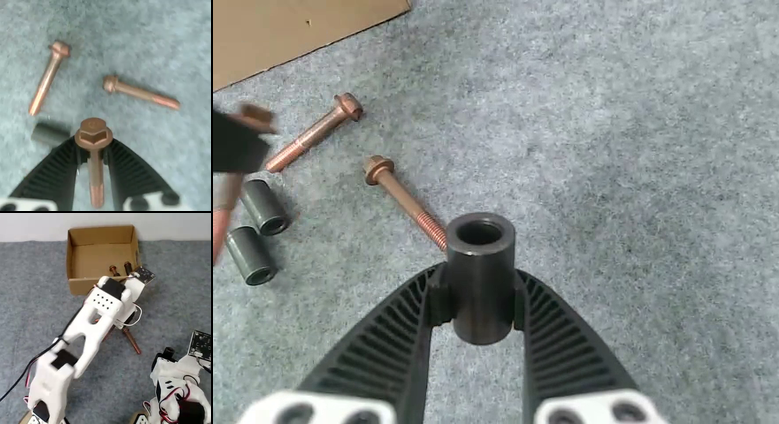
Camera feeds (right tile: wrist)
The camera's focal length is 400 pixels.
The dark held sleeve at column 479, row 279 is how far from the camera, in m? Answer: 0.110 m
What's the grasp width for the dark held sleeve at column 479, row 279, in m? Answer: 0.020 m
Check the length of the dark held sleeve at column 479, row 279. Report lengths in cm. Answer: 4.1 cm
